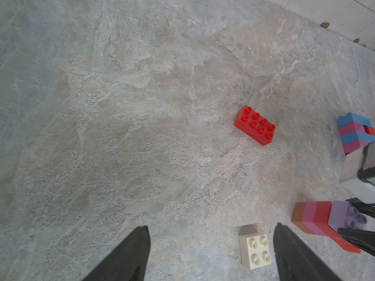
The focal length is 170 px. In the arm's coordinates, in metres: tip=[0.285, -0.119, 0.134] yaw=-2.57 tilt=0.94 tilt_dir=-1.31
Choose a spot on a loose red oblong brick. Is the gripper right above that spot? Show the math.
Loose red oblong brick: pixel (255, 125)
Where the gripper would land: (171, 222)
Gap right in the picture ≈ 0.108 m
Gap up in the picture ≈ 0.121 m
Picture right, in the arm's axes = (cos(yaw), sin(yaw)) = (cos(-2.57), sin(-2.57)) = (-0.841, -0.541)
Picture up, in the arm's axes = (-sin(yaw), cos(yaw)) = (0.541, -0.841)
Move = gap right × picture right + gap up × picture up = 0.108 × (-0.841, -0.541) + 0.121 × (0.541, -0.841) = (-0.025, -0.160) m
Target = tip + move = (0.285, -0.119) + (-0.025, -0.160) = (0.260, -0.279) m
Length of the move = √((-0.025)² + (-0.160)²) = 0.162 m
Lined up (within 0.02 m)? 0.162 ≥ 0.02, so no
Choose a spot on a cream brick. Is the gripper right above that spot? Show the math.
Cream brick: pixel (255, 247)
Where the gripper would land: (171, 222)
Gap right in the picture ≈ 0.101 m
Gap up in the picture ≈ -0.027 m
Picture right, in the arm's axes = (cos(yaw), sin(yaw)) = (cos(-2.57), sin(-2.57)) = (-0.841, -0.541)
Picture up, in the arm's axes = (-sin(yaw), cos(yaw)) = (0.541, -0.841)
Move = gap right × picture right + gap up × picture up = 0.101 × (-0.841, -0.541) + (-0.027) × (0.541, -0.841) = (-0.100, -0.032) m
Target = tip + move = (0.285, -0.119) + (-0.100, -0.032) = (0.185, -0.151) m
Length of the move = √((-0.100)² + (-0.032)²) = 0.105 m
Lined up (within 0.02 m)? 0.105 ≥ 0.02, so no
